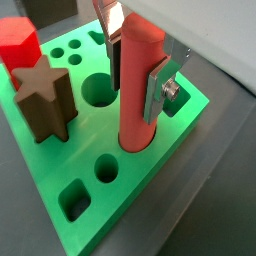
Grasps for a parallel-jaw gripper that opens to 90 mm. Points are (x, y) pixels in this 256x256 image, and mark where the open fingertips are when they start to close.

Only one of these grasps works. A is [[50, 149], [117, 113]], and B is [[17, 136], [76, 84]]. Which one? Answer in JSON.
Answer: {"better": "B", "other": "slips"}

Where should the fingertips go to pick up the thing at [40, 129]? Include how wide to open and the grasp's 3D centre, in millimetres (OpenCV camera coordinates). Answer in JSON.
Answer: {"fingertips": [[14, 124], [81, 91]], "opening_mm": 76, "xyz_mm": [-84, -19, 176]}

